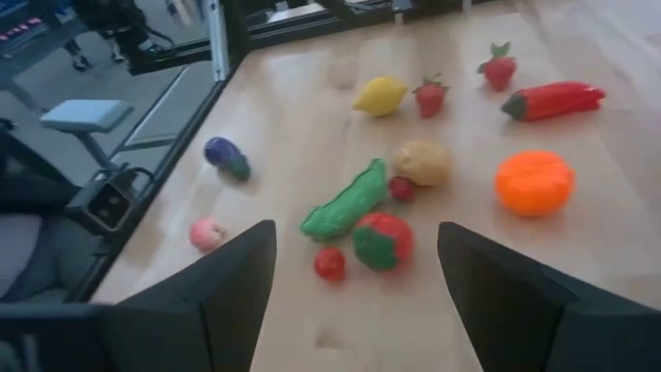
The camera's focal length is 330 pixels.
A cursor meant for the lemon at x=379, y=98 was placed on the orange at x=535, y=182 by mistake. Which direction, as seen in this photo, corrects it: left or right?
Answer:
left
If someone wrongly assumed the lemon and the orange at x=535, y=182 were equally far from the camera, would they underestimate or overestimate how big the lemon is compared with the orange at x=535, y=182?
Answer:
underestimate
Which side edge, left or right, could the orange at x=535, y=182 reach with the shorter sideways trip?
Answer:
right
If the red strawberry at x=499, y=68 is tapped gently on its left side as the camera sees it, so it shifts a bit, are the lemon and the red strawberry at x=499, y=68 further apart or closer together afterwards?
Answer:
further apart
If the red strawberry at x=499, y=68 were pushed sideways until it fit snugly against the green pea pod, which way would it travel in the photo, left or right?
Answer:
left
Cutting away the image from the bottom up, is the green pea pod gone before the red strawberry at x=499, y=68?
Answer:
yes
